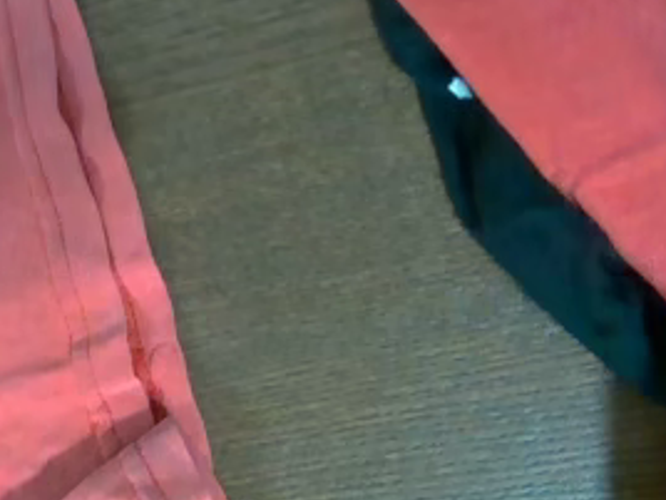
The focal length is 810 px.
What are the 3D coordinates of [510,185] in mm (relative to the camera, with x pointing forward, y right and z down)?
(222, 45, -16)

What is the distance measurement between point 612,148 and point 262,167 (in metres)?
0.092

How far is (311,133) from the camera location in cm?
23.9

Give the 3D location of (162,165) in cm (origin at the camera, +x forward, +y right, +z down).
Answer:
(23.9, -5.1, -2.5)

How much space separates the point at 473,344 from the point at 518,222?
3.6cm

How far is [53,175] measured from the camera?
23.8 centimetres

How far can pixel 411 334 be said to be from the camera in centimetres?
23.3

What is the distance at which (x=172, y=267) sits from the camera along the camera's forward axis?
9.28 inches

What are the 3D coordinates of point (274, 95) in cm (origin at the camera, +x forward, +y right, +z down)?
(24.0, -1.8, -4.5)

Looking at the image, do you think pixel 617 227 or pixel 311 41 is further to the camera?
pixel 311 41

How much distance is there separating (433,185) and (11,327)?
0.431ft

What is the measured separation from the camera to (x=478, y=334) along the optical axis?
233 mm

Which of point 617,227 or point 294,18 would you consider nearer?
point 617,227

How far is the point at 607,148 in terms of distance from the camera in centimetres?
21.7

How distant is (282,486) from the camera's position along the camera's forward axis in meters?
0.228

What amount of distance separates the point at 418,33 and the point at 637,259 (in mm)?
82

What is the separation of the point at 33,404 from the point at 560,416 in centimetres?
15.2

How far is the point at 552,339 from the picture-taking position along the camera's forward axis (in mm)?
232

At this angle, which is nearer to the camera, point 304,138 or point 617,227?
point 617,227

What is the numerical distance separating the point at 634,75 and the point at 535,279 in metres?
0.055

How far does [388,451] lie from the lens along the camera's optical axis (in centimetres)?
23.0
